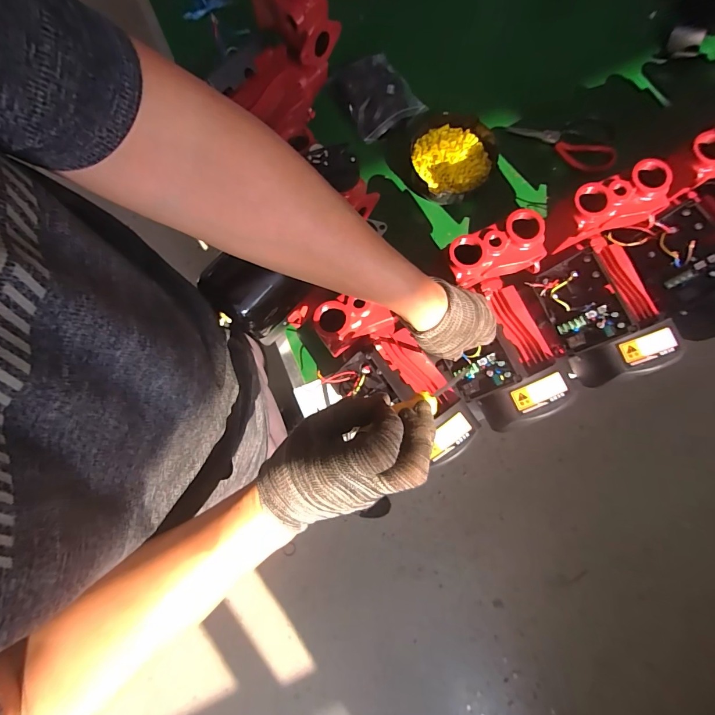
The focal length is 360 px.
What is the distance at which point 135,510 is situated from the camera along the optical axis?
27.4cm

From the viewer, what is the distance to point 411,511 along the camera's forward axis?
4.051 feet

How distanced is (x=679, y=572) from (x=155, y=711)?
1.71 m

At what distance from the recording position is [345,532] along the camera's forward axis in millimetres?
1233

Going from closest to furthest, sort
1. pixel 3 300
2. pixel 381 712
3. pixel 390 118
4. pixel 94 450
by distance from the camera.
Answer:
pixel 3 300 → pixel 94 450 → pixel 390 118 → pixel 381 712

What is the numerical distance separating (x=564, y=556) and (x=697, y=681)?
0.52 metres

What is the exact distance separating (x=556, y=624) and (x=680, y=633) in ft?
1.28

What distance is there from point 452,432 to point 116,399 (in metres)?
0.35

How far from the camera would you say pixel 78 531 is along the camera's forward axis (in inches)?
8.43

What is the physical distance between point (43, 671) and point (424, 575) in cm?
117.6

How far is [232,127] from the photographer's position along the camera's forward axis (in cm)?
23.0

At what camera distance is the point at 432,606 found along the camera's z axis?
118.9cm

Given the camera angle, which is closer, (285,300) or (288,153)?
(288,153)

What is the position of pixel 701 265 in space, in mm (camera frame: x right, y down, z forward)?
(450, -120, 474)

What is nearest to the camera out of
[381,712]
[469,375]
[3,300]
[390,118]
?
[3,300]

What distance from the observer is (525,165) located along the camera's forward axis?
62.3 cm

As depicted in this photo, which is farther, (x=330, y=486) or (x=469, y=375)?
(x=469, y=375)

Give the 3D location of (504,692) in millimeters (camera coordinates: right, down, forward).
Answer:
(459, 1048, 1134)

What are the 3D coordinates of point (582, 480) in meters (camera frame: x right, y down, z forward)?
(0.768, 0.419, 1.236)

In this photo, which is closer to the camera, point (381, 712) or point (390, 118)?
point (390, 118)

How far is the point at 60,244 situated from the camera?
0.20 meters

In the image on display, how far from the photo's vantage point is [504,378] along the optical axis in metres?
0.45

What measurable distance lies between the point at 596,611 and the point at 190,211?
1.55 metres
